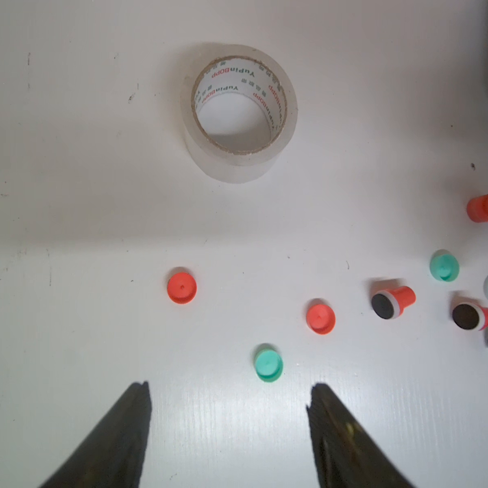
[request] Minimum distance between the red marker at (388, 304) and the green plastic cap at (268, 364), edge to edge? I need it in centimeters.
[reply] 9.9 cm
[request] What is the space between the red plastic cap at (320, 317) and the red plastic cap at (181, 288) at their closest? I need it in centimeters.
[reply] 10.8 cm
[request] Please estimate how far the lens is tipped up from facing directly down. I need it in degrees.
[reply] 10°
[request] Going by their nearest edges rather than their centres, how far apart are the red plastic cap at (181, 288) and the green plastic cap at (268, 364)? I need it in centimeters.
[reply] 7.7 cm
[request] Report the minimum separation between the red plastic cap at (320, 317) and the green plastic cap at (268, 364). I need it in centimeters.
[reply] 3.9 cm
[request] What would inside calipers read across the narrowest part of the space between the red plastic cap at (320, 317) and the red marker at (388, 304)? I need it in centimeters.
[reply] 3.7 cm
